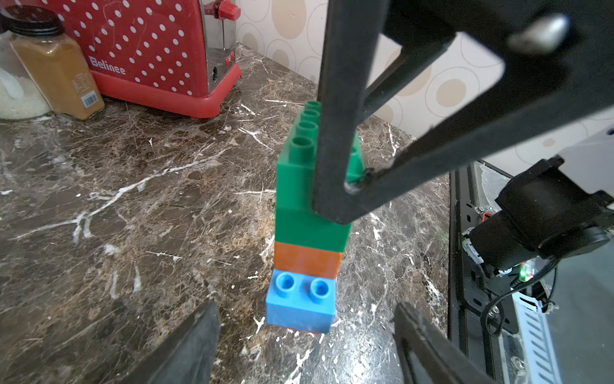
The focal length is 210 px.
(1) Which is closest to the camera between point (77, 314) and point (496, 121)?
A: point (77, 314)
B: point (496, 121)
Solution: B
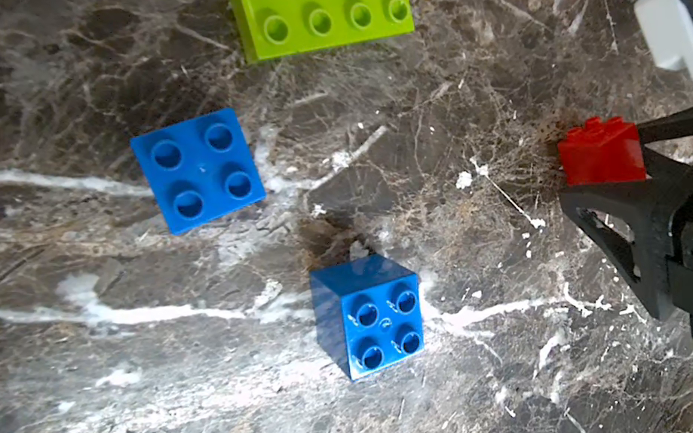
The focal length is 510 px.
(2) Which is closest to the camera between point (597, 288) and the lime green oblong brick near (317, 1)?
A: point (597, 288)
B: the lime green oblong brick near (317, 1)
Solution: B
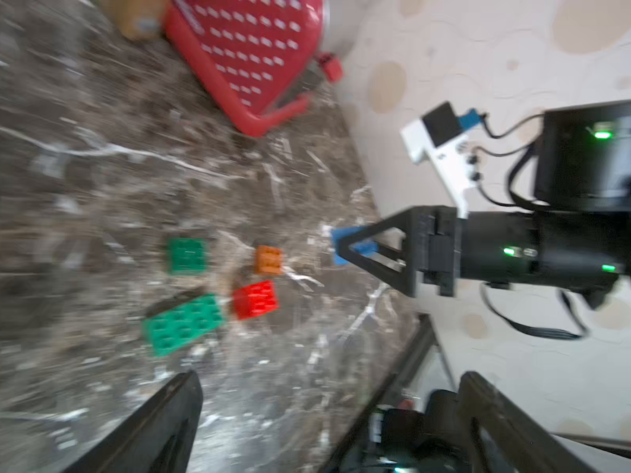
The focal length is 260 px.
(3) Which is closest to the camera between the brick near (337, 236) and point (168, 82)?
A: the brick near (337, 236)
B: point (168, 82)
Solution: A
